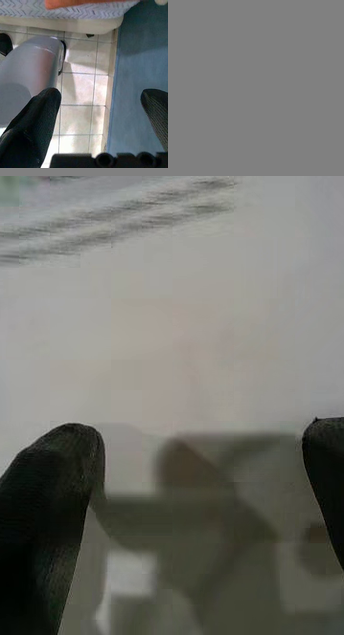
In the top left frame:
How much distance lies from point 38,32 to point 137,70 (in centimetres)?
48.0

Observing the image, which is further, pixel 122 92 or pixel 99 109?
pixel 99 109

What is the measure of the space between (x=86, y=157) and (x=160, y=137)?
4.9cm

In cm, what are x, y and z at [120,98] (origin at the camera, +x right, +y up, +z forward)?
(17.3, -6.9, 65.7)

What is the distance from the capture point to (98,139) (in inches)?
34.41

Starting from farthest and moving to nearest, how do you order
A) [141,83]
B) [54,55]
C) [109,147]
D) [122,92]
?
[109,147] → [122,92] → [141,83] → [54,55]

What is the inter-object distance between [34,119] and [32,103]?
0.014 metres

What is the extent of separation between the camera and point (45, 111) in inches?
3.08

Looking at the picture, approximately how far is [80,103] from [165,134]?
2.412ft

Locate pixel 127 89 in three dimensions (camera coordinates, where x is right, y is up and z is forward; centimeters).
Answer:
(18.7, -2.4, 60.4)

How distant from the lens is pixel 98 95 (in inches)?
31.93

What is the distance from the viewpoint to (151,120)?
89 mm

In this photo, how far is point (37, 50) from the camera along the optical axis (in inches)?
8.60

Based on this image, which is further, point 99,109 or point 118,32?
point 99,109

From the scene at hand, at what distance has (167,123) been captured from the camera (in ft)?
0.231

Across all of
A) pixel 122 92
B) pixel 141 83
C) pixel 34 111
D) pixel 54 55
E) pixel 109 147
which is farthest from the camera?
pixel 109 147

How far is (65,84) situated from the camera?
75.9 centimetres

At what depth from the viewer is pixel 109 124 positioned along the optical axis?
78.2cm

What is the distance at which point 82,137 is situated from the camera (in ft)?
2.787

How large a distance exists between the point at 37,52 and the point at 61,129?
675mm

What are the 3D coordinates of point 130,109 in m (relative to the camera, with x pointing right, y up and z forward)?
(0.193, -0.110, 0.583)

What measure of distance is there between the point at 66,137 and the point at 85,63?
442 mm

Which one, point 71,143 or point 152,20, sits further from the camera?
point 71,143
